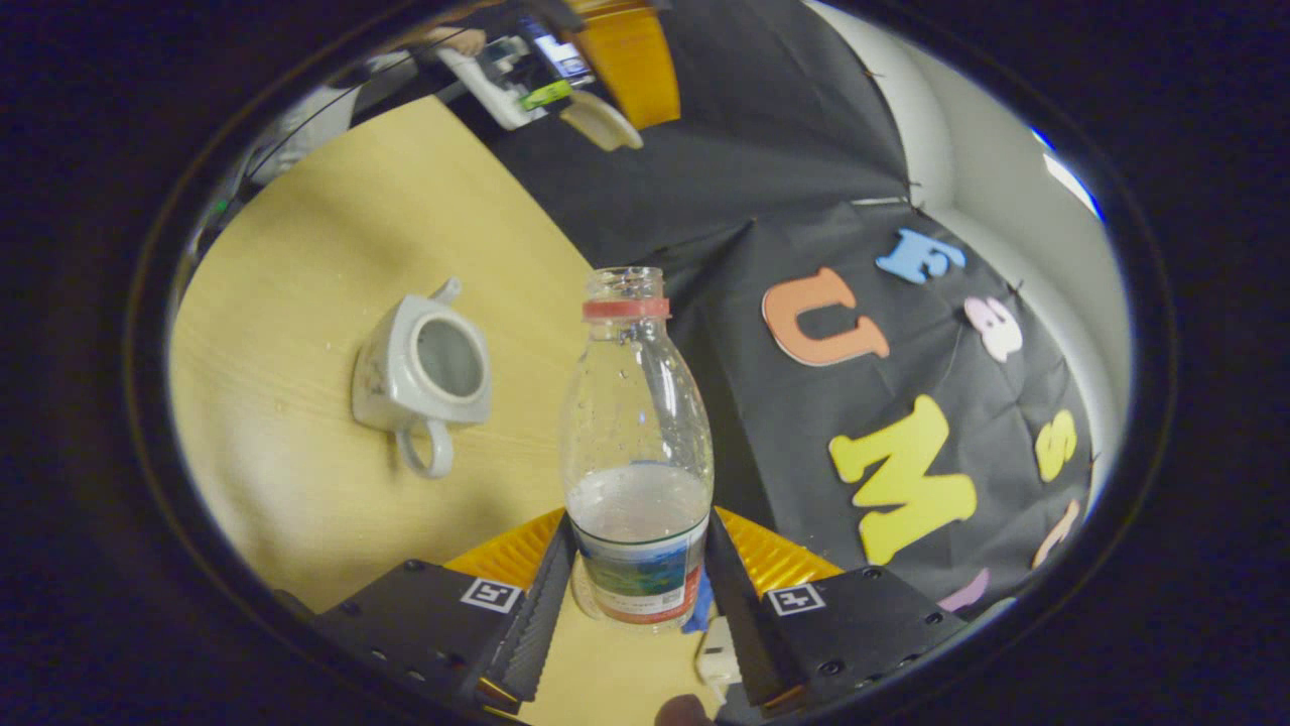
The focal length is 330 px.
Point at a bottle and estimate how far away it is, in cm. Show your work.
Location: (633, 427)
Edges: (561, 456), (710, 443)
Apparent size = √((710 - 561)² + (456 - 443)²) = 150 px
Actual size ≈ 5.1 cm
Distance from the camera = focal length · actual size / apparent size = 330 · 5.1 / 150 = 11.2 cm
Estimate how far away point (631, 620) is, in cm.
12.1
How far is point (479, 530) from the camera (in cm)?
17.1
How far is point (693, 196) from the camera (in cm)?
81.8
